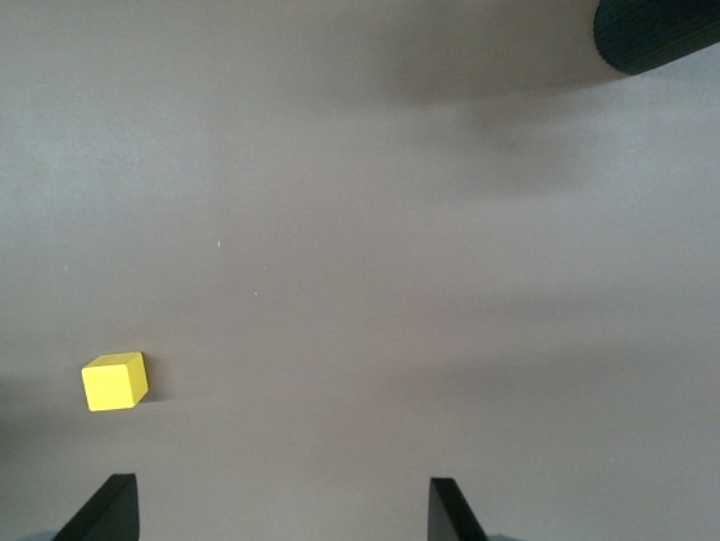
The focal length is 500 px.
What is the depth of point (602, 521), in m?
0.609
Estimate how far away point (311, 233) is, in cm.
54.0
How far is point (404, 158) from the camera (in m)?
0.524
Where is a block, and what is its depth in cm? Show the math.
Position in the image: (113, 381)
Edge pixels: (84, 386), (146, 377)
Span in the image = sqrt((146 - 84)^2 + (386 - 377)^2) = 63 px
True span ≈ 6.4 cm
Depth = focal length * true span / span in the image = 500 * 6.4 / 63 = 50.8 cm
